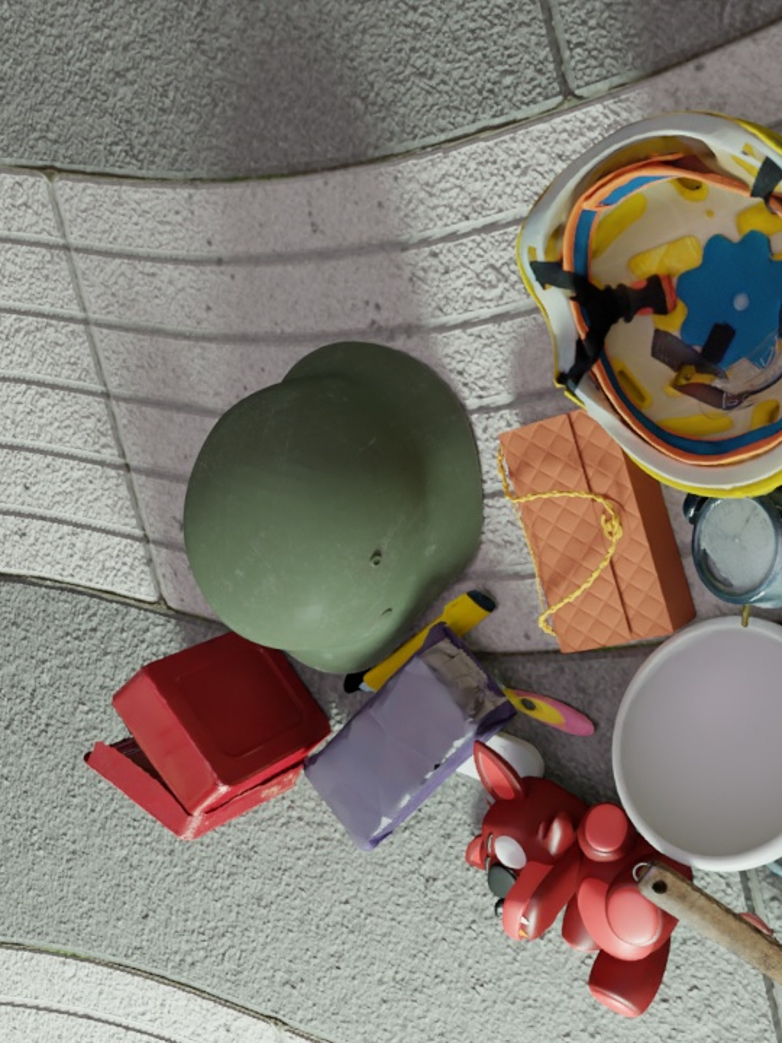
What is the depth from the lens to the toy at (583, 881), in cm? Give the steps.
Edge pixels: (479, 744), (644, 1012)
Physical size across the line of sight ≈ 23.9 cm
Apparent size = √((644 − 479)² + (1012 − 744)²) = 315 px
Focal length ≈ 1330 px
Distance from the camera = focal length × physical size ÷ apparent size = 1330 × 23.9 ÷ 315 = 100.9 cm
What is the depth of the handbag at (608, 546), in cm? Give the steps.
Edge pixels: (561, 414), (621, 646)
Physical size across the line of sight ≈ 17.7 cm
Apparent size = √((621 − 561)² + (646 − 414)²) = 240 px
Distance from the camera = focal length × physical size ÷ apparent size = 1330 × 17.7 ÷ 240 = 98.1 cm
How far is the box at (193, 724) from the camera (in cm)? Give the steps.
Edge pixels: (279, 651), (149, 814)
Physical size across the line of sight ≈ 17.3 cm
Apparent size = √((279 − 149)² + (814 − 651)²) = 208 px
Distance from the camera = focal length × physical size ÷ apparent size = 1330 × 17.3 ÷ 208 = 110.6 cm
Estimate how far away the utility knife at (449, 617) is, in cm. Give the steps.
Edge pixels: (364, 691), (489, 593)
Physical size across the line of sight ≈ 12.9 cm
Apparent size = √((489 − 364)² + (691 − 593)²) = 159 px
Distance from the camera = focal length × physical size ÷ apparent size = 1330 × 12.9 ÷ 159 = 107.9 cm
